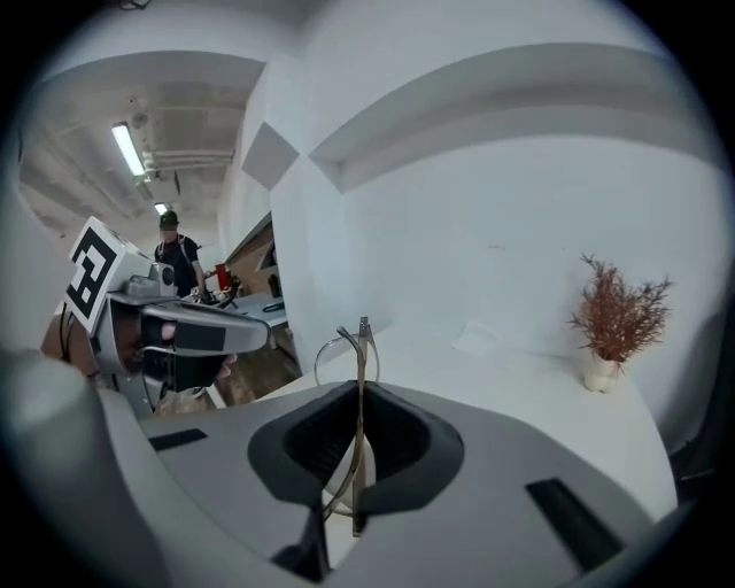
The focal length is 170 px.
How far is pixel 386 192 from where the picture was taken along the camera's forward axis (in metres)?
0.562

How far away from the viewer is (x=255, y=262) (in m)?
1.929

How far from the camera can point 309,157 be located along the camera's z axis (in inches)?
22.73

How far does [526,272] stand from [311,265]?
0.696 meters

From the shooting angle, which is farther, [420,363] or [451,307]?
[451,307]

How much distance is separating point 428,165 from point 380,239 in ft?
0.982

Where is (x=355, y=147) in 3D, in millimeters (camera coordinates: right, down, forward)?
(-42, -584, 559)

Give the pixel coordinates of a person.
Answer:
[172,248]

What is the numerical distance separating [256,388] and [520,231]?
2014 millimetres

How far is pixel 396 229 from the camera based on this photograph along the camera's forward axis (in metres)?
0.575

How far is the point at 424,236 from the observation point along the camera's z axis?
51.5 centimetres

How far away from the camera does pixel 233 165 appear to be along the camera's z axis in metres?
1.760

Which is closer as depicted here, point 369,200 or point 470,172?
point 470,172

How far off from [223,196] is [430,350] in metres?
4.323

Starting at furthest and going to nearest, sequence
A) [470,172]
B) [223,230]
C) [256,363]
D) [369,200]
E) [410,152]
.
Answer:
[223,230]
[256,363]
[369,200]
[410,152]
[470,172]

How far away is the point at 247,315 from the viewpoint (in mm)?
1026

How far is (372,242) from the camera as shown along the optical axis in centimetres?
66.1

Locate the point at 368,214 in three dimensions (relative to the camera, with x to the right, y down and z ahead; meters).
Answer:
(0.007, -0.321, 0.642)
